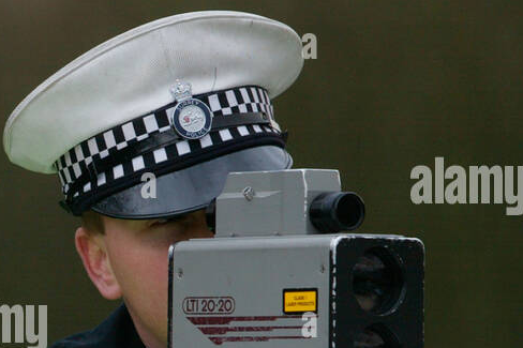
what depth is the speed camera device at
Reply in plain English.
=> From the lens, the speed camera device is about 1.98 meters away.
